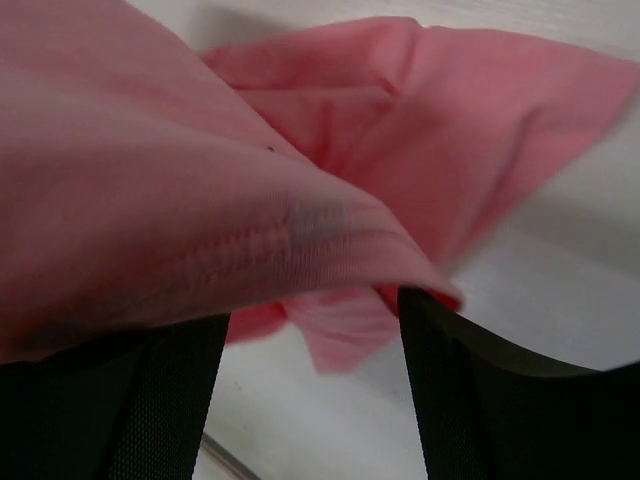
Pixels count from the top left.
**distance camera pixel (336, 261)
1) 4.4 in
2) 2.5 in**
1) 4.4 in

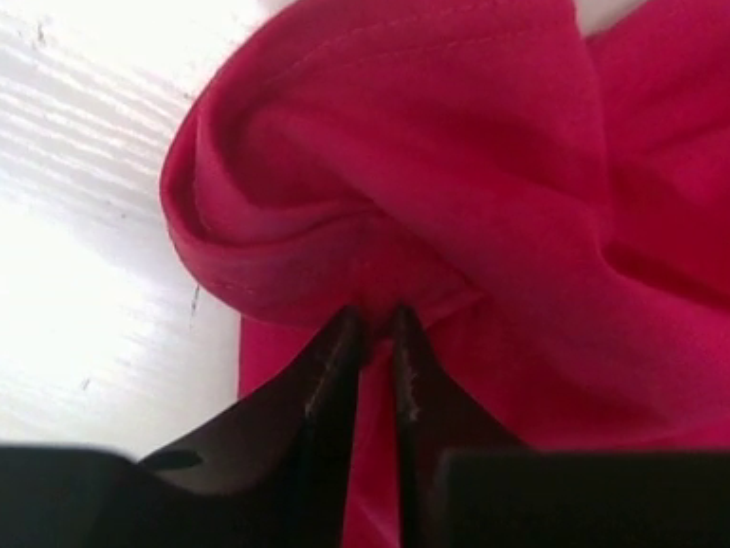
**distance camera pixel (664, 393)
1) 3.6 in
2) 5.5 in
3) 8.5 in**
2) 5.5 in

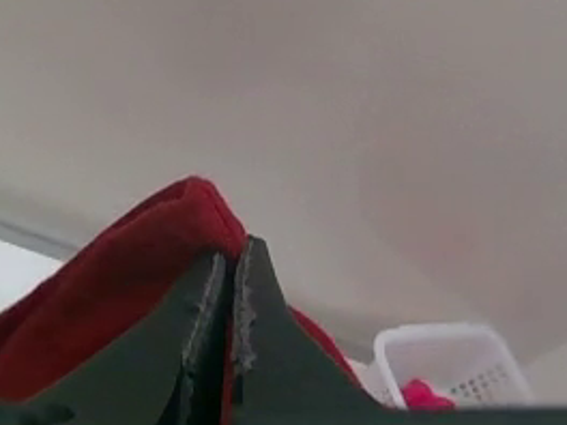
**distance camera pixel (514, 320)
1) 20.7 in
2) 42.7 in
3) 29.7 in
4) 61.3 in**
2) 42.7 in

